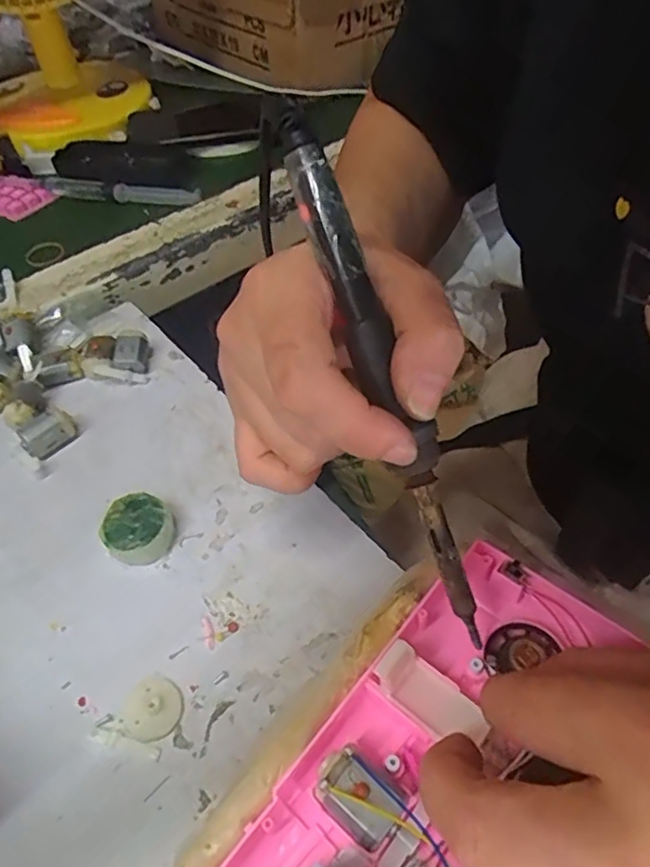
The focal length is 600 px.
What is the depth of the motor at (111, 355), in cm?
37.7
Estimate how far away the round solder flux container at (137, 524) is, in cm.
29.7
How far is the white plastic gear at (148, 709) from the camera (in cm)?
24.7
